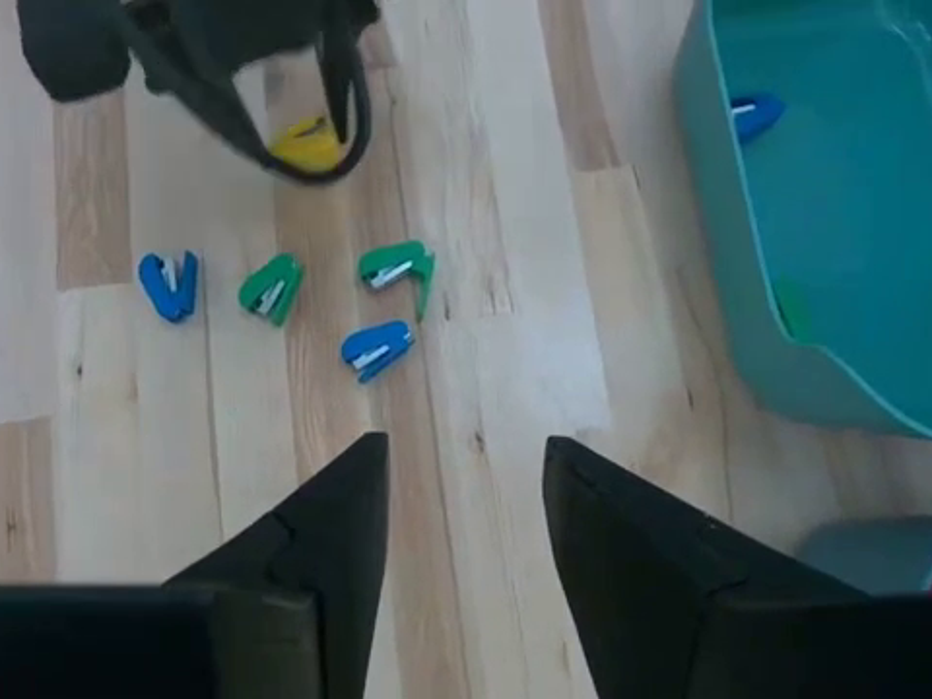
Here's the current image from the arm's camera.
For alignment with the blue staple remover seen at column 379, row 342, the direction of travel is left.
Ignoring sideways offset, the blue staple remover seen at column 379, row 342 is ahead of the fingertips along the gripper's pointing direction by 22.5 cm.
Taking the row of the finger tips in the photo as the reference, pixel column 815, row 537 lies below it.
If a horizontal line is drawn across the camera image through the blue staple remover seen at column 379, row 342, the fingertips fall below it.
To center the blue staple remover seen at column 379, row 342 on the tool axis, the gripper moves 2.7 cm to the left and 5.9 cm down.
